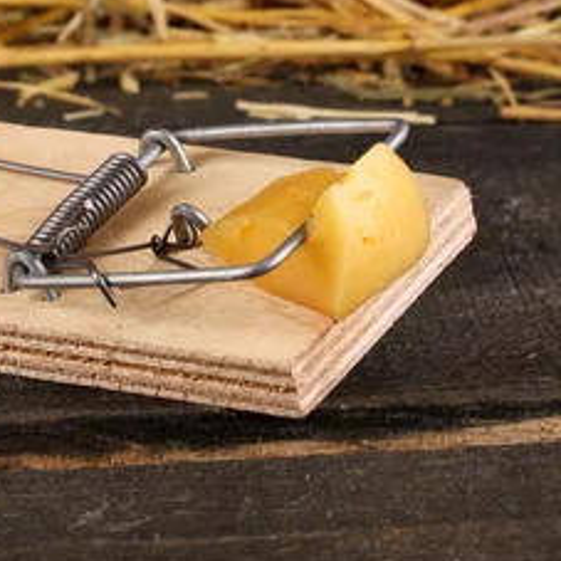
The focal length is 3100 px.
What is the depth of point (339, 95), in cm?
55.3
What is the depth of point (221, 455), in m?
0.423
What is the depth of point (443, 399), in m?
0.430
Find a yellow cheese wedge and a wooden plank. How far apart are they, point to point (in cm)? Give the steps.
Yellow cheese wedge: pixel (337, 231), depth ≈ 43.0 cm
Wooden plank: pixel (28, 332), depth ≈ 44.1 cm
Offset across the image ≈ 4.6 cm
Depth offset = 44.1 − 43.0 = 1.1 cm
Straight-line distance = √(offset across the image² + depth offset²) = √(4.6² + 1.1²) = 4.7 cm
